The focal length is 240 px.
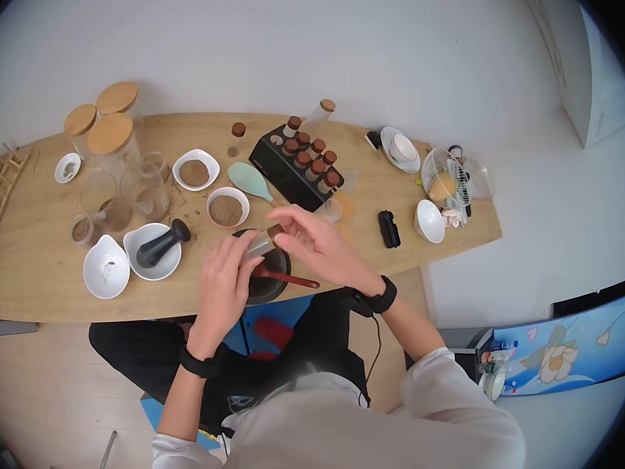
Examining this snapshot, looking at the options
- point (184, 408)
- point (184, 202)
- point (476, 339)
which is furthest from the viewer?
point (476, 339)

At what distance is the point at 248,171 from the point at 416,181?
600 mm

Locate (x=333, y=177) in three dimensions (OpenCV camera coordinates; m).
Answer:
(0.046, -0.119, 0.492)

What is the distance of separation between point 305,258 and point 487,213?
3.566 feet

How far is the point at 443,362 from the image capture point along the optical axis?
0.300m

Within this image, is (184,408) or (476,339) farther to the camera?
(476,339)

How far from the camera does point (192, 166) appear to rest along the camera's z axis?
46.5 centimetres

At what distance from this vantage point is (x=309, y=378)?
433 mm

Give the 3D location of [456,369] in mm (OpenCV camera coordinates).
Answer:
(229, 205, 278)

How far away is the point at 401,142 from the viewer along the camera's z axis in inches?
29.73

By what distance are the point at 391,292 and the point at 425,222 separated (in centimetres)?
46.5

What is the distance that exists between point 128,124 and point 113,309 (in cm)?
35.8

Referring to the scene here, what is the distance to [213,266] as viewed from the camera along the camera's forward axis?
1.004ft

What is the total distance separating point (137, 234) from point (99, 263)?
0.110 metres

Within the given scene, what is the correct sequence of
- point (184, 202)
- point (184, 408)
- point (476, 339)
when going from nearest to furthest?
1. point (184, 408)
2. point (184, 202)
3. point (476, 339)

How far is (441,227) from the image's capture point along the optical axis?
2.370 ft

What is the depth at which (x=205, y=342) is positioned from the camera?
0.916ft

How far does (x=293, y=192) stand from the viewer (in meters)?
0.556

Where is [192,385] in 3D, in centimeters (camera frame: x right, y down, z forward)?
(-16.5, 21.5, 25.7)

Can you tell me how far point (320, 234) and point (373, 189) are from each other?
459 mm

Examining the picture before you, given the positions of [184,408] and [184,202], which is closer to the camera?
[184,408]

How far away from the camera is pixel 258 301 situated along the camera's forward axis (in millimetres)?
410

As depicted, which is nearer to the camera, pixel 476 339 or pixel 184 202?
pixel 184 202
